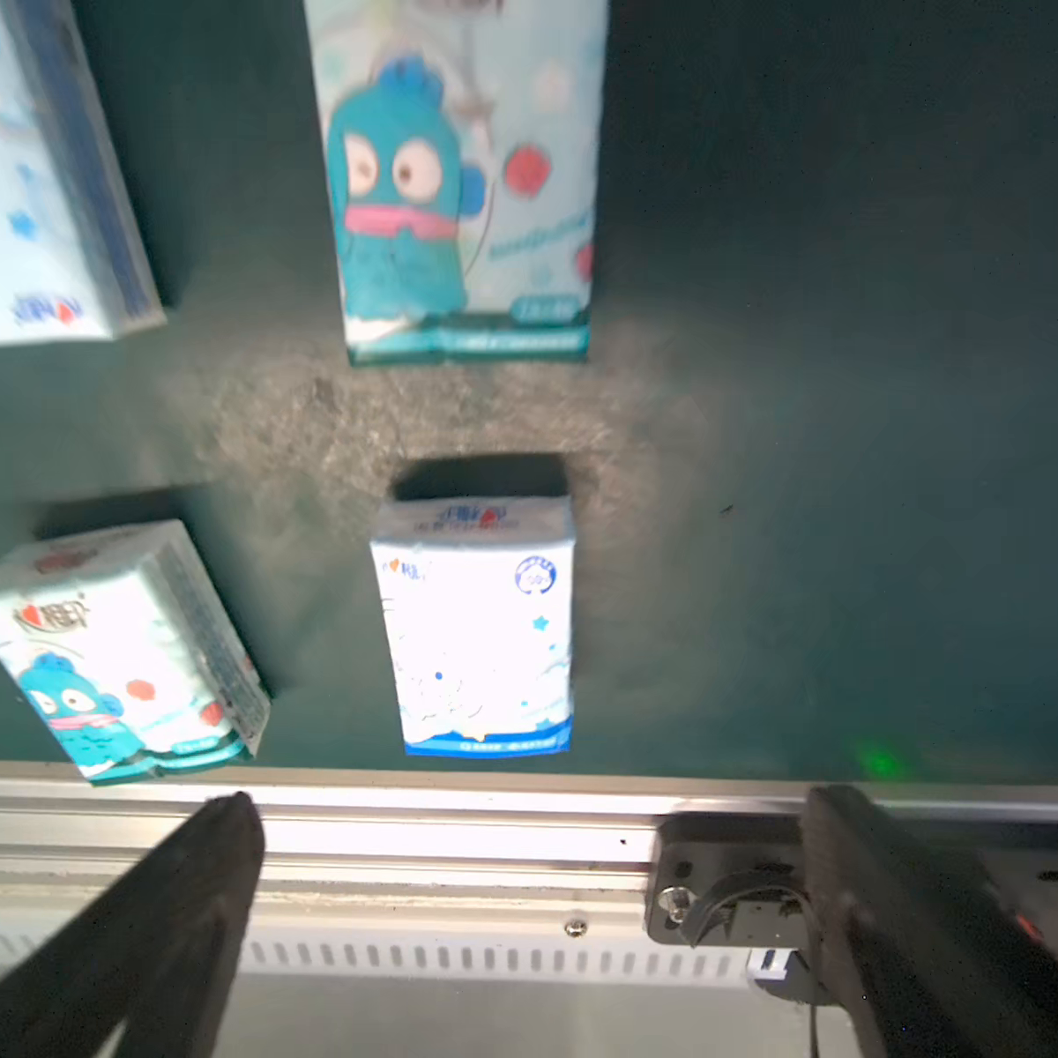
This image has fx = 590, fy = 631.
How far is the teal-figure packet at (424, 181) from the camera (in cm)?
11.5
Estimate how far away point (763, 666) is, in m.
0.200
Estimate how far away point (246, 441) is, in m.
0.166
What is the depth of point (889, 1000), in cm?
8.1
